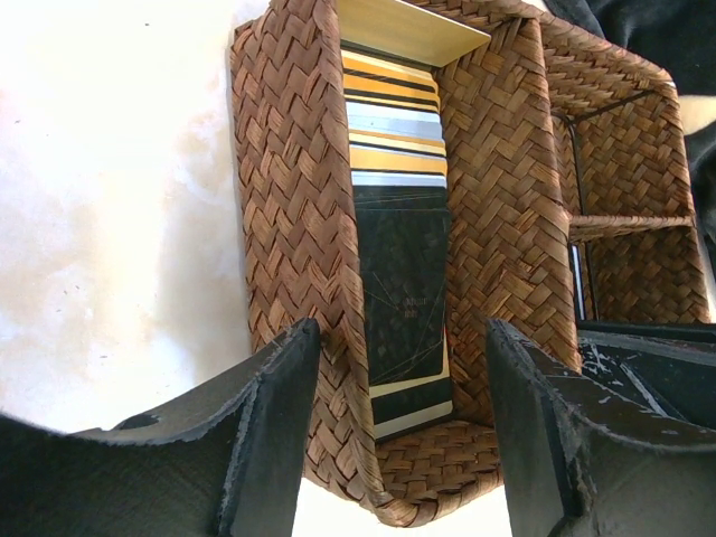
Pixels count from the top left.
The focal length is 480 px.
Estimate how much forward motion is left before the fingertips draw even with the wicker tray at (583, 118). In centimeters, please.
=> 22.3
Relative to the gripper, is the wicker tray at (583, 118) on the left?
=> No
